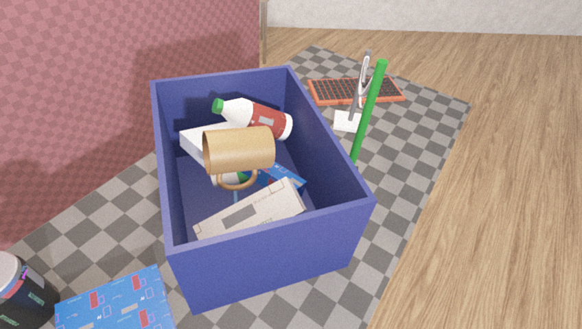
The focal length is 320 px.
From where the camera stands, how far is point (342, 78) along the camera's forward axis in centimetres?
108.4

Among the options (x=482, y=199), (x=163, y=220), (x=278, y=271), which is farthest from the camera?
(x=482, y=199)

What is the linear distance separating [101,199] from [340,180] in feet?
1.720

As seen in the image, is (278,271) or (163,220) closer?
(163,220)

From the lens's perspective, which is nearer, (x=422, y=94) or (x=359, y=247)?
(x=359, y=247)

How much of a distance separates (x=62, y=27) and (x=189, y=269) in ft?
2.337

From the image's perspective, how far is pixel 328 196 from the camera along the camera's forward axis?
62.5 centimetres

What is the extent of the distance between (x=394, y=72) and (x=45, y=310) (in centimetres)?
240.2

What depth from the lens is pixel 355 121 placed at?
925 millimetres

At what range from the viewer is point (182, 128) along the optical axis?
735mm

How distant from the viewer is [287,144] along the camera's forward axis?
823 millimetres

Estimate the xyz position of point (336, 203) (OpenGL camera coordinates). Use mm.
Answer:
(86, -74, -593)

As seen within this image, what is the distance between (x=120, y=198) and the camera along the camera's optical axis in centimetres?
70.0

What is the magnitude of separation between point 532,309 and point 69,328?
150.3cm

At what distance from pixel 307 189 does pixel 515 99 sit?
222.2cm

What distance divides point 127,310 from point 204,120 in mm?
413

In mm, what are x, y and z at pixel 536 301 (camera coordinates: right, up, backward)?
(967, -540, -1245)

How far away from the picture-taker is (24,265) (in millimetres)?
470

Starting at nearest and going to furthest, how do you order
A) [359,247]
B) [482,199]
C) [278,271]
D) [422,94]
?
[278,271]
[359,247]
[422,94]
[482,199]

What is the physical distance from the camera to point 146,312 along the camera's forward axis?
1.681 ft

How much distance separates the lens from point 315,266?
57.0 centimetres

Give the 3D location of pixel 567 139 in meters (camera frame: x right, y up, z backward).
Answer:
(1.730, 0.157, -1.973)
